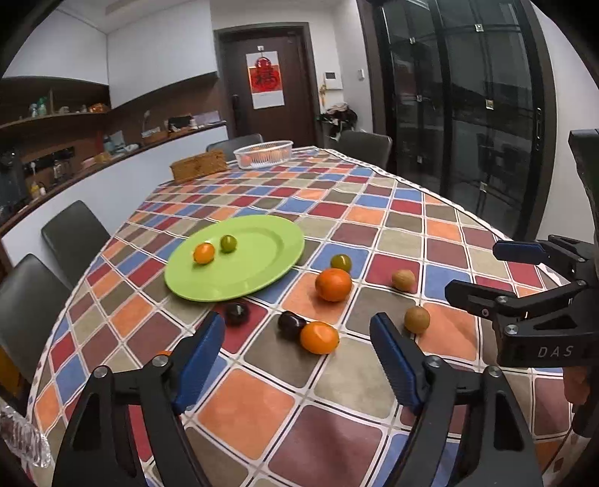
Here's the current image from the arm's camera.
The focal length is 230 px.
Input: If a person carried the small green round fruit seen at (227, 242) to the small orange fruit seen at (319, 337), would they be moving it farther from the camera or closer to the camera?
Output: closer
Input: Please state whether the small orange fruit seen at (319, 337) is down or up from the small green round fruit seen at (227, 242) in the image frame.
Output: down
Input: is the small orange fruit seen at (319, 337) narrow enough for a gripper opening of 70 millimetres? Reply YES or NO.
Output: YES
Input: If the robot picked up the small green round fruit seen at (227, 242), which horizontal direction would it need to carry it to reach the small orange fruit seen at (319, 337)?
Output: right
